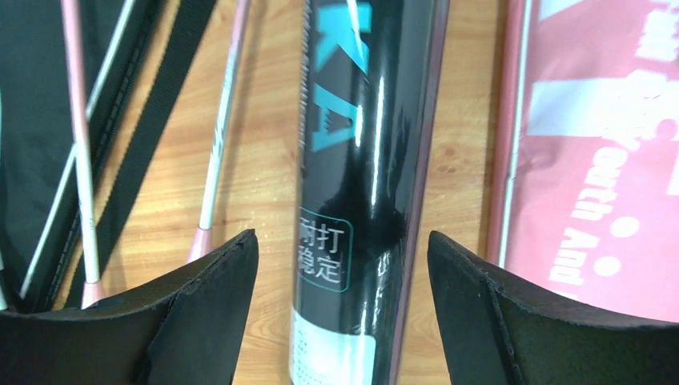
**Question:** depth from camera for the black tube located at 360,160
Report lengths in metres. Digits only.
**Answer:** 0.121

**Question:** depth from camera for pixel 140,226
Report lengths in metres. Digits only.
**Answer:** 0.244

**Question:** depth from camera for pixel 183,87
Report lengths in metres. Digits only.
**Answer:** 0.220

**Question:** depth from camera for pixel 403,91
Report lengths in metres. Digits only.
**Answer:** 0.120

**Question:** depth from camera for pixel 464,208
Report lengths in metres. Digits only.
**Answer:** 0.211

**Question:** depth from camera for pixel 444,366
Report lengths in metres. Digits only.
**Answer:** 0.232

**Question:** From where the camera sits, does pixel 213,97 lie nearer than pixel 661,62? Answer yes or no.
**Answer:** No.

